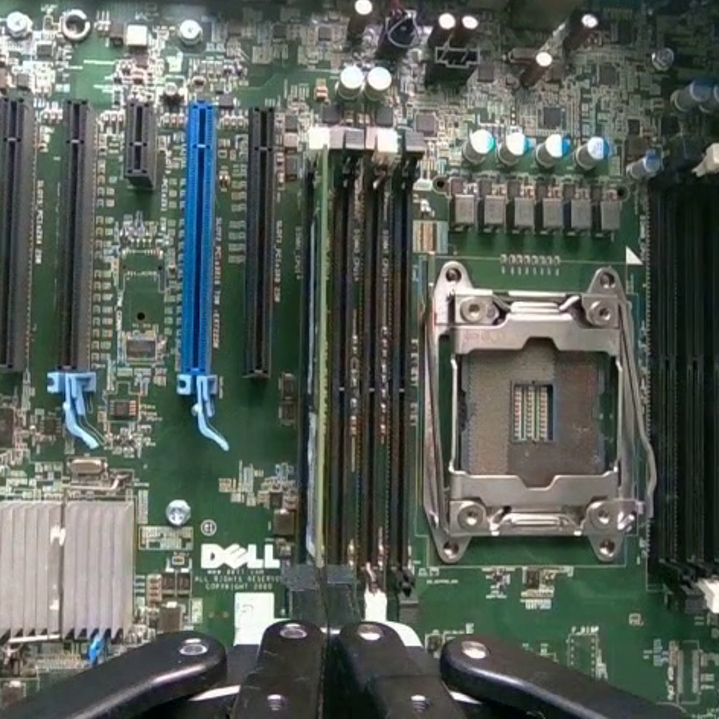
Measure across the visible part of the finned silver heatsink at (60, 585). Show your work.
Physical size ≈ 4.2 cm
Opposite edges: (60, 503), (60, 634)
Apparent size = 634 - 503 = 131 px
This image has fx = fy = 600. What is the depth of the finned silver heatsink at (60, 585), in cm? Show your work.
Distance from the camera = focal length × physical size / apparent size = 600 × 4.2 / 131 = 19.2 cm
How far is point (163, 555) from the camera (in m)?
0.202
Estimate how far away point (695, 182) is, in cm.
20.8
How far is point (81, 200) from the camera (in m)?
0.196
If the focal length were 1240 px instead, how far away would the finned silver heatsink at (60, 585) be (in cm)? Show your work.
Distance from the camera = focal length × physical size / apparent size = 1240 × 4.2 / 131 = 39.8 cm
